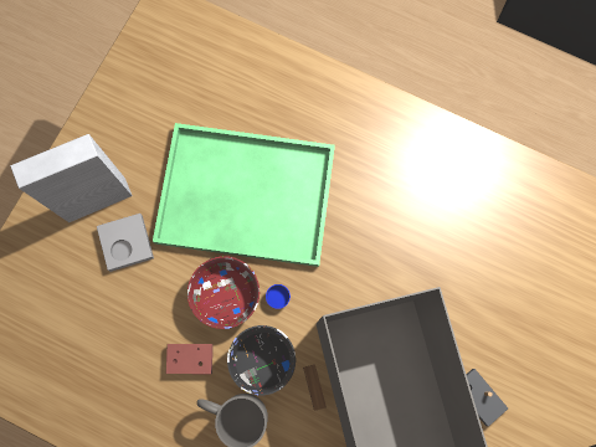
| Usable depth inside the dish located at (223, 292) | 4.1 centimeters |
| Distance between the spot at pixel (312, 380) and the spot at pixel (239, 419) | 12.7 centimeters |
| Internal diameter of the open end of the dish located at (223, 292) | 10.8 centimeters |
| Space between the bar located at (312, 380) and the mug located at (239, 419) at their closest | 7.1 centimeters |
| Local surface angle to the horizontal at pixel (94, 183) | 90° |
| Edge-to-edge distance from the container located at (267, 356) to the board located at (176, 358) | 3.2 centimeters |
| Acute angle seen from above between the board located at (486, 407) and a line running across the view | 51° |
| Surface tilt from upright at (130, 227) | 90° |
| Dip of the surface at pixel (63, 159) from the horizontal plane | 0° |
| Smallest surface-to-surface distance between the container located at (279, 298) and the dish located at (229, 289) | 1.2 centimeters |
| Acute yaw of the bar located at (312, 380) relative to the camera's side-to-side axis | 75° |
